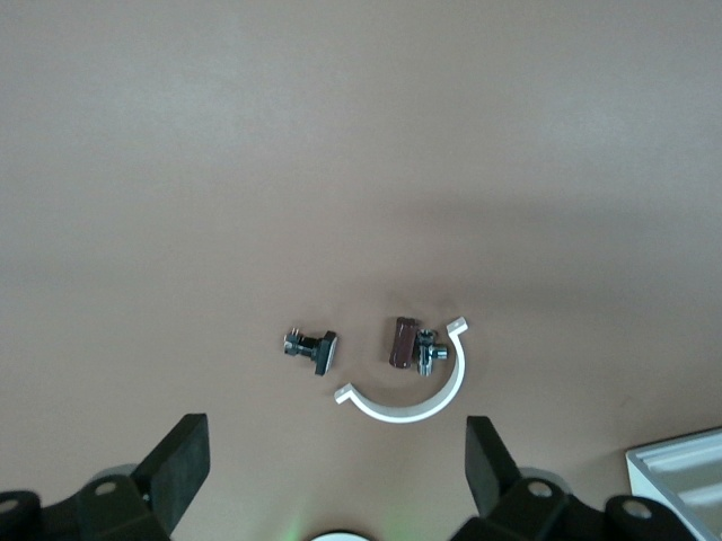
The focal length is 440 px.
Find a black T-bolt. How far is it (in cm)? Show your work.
Position in the image: (313, 349)
Opposite edges: (284, 349), (332, 354)
Span in pixels = √((332 - 284)² + (354 - 349)²) = 48 px
Real span ≈ 6.3 cm
Distance from the camera = focal length × real span / span in pixels = 440 × 6.3 / 48 = 57.8 cm
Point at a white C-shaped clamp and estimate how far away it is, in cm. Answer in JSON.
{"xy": [415, 413], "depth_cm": 59.2}
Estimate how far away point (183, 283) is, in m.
0.55
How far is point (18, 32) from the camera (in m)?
0.47
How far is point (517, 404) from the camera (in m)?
0.61
